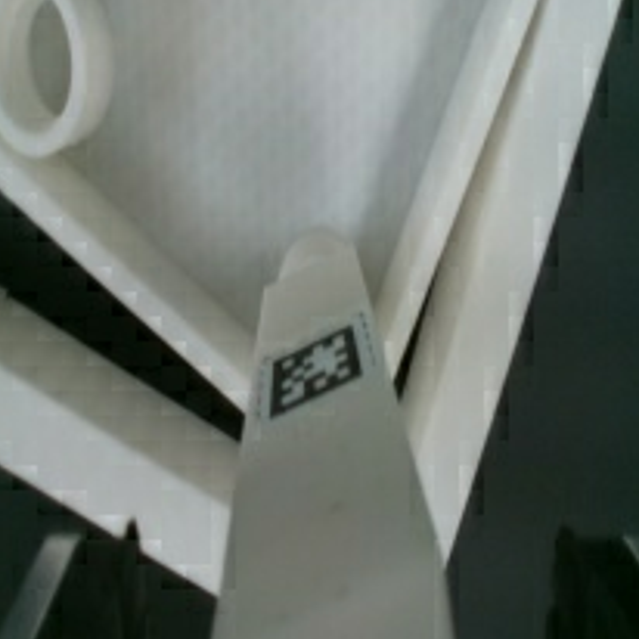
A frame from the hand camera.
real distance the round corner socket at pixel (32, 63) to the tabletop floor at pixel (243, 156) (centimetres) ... 7.5
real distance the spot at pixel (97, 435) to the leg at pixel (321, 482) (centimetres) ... 11.7
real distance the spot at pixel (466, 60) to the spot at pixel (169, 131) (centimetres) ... 10.6
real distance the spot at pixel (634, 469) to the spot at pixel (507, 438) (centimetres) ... 5.5
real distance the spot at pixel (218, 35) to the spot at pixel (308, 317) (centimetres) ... 7.8
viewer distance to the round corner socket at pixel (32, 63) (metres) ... 0.170
